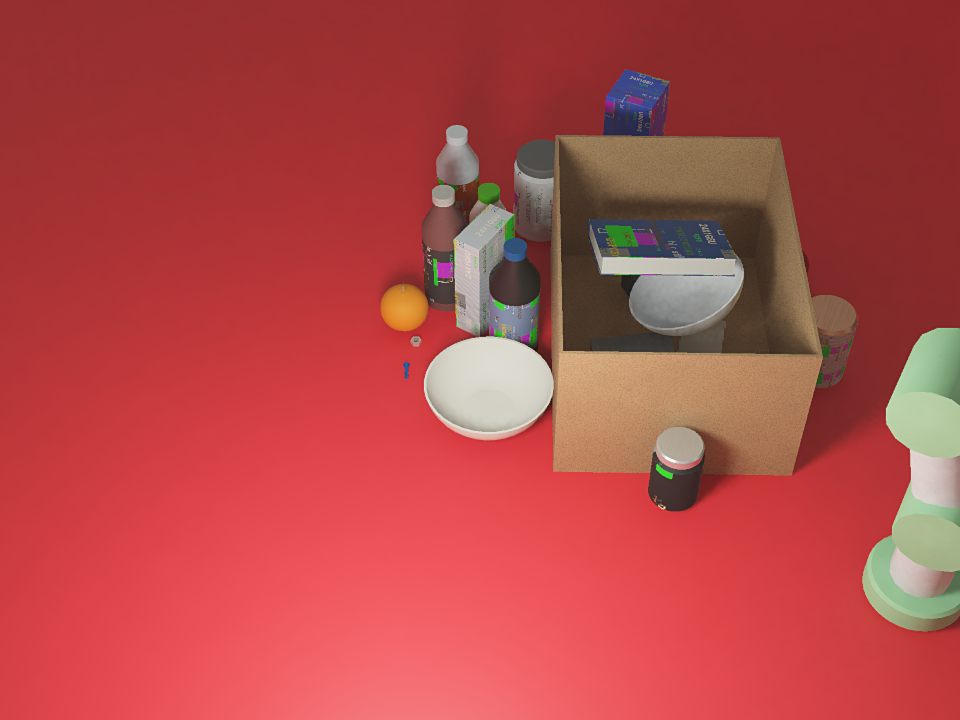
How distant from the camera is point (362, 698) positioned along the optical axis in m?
1.505

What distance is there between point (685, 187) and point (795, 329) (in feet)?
0.995

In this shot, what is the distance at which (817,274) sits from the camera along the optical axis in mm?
1956

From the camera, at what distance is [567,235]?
195.3 centimetres

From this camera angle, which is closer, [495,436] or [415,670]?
[415,670]

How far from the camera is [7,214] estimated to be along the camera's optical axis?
6.743 feet

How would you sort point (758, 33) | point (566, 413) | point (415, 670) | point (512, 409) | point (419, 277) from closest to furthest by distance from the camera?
point (415, 670)
point (566, 413)
point (512, 409)
point (419, 277)
point (758, 33)

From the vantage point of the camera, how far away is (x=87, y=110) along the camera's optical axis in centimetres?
222.8

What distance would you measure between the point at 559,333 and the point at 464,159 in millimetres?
437

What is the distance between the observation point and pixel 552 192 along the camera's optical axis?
1.931m

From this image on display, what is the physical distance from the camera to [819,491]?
5.556 ft

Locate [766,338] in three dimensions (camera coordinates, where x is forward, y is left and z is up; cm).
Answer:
(186.7, -39.4, 3.0)

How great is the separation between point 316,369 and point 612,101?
0.562 metres

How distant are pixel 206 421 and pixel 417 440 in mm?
279

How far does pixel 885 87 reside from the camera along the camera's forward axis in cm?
225.6

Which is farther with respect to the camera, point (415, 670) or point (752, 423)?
point (752, 423)

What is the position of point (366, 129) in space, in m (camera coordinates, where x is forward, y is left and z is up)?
(2.189, 0.183, 0.372)

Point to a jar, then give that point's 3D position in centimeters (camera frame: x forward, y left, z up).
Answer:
(676, 469), at (161.2, -23.3, -13.0)
